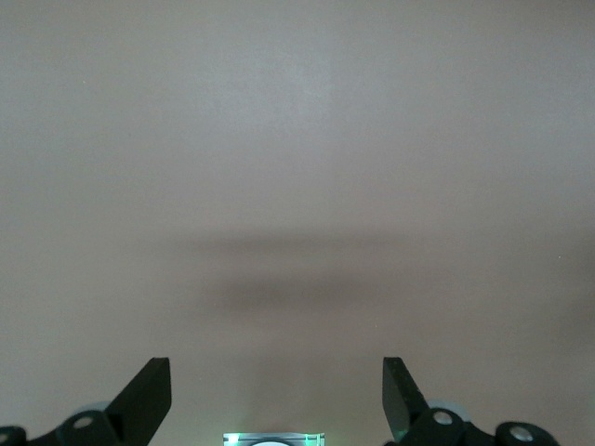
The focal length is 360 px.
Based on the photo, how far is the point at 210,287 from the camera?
24.61 inches

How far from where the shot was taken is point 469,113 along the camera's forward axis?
1.897 feet

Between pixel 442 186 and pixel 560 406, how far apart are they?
50.5 centimetres

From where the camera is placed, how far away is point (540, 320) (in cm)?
65.7

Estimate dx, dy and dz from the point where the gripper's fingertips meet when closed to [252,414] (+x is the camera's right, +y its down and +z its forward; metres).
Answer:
(-0.081, 0.294, 0.514)

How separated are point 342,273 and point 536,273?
0.349m

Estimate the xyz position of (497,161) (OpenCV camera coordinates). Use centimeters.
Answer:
(32.8, -11.0, 59.5)

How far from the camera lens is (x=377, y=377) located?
0.669 meters

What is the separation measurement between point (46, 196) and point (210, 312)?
33.0 centimetres

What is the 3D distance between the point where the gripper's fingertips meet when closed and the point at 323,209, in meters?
0.451

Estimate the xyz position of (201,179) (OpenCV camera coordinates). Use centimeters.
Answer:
(-16.2, -7.7, 58.7)

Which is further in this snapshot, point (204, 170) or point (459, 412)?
point (459, 412)

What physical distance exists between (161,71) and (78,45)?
127 millimetres

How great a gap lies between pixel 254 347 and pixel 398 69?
0.529 metres

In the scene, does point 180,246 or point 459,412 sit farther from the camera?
point 459,412

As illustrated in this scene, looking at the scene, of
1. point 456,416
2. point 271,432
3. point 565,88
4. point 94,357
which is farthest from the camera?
point 271,432

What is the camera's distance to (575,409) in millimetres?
699

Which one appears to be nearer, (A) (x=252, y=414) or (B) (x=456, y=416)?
(B) (x=456, y=416)

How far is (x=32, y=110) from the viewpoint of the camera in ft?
1.827

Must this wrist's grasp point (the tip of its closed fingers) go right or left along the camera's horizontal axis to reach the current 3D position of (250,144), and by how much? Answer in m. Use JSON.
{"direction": "left", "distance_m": 0.070}

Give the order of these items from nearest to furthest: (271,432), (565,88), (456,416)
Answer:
(456,416), (565,88), (271,432)

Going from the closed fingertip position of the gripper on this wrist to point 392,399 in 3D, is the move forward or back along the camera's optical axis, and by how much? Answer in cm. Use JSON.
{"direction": "back", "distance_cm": 3.1}

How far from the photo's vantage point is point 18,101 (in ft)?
1.816

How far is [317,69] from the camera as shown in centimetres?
55.7

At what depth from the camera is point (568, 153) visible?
596mm

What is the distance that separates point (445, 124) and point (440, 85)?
2.42 inches

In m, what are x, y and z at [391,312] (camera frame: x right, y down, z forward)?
(0.164, 0.153, 0.644)
